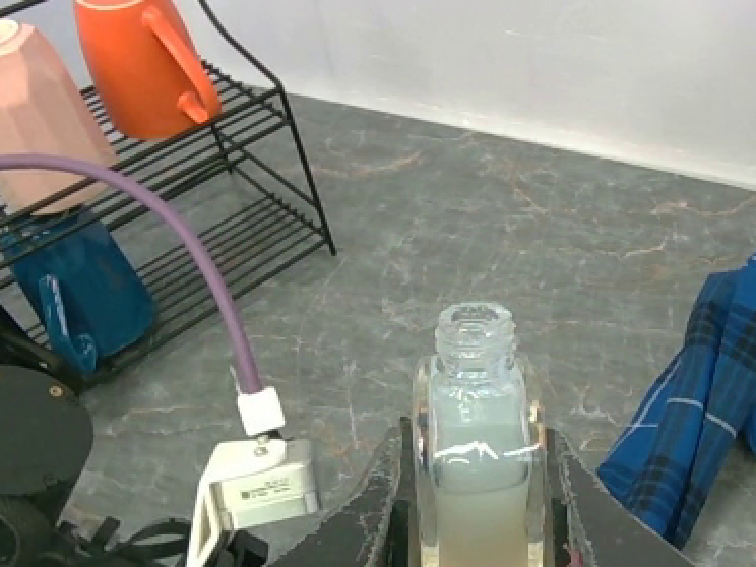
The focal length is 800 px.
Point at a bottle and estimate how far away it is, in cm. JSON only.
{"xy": [482, 498], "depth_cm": 13.4}
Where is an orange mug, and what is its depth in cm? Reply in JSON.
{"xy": [157, 92], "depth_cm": 59.0}
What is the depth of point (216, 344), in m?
0.66
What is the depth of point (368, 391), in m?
0.61
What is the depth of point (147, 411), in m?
0.61
